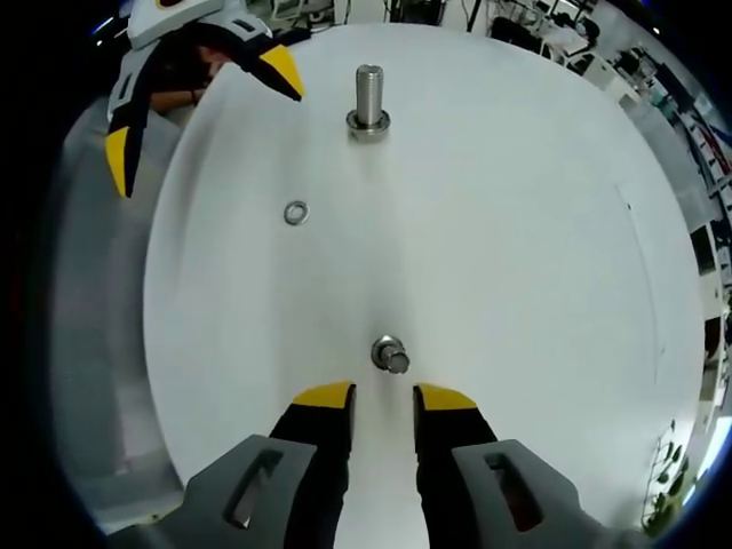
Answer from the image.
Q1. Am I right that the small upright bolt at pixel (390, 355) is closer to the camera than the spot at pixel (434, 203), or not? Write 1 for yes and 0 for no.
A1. 1

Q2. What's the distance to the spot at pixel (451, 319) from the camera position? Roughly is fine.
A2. ~0.15m

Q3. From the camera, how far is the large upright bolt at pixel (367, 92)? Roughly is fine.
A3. ~0.14m

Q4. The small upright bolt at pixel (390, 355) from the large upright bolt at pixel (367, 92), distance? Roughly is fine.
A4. ~0.18m

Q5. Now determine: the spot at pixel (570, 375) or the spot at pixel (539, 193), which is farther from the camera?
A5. the spot at pixel (539, 193)

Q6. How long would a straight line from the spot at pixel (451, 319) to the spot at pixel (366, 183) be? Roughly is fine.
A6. ~0.11m

